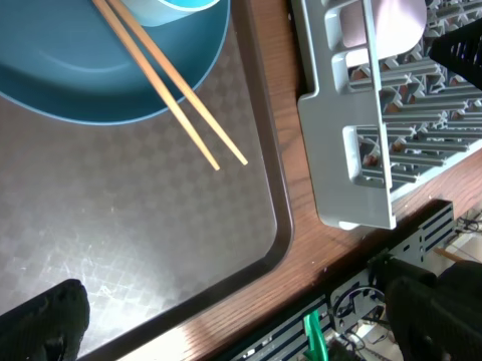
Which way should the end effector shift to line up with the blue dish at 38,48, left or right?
left

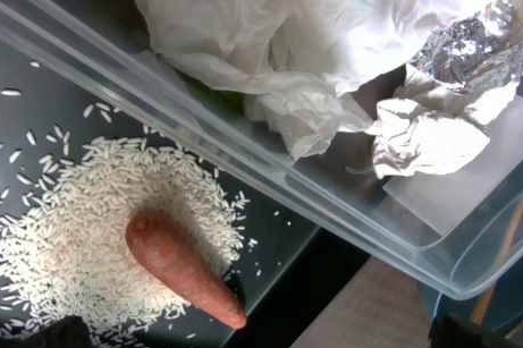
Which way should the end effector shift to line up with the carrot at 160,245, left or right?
left

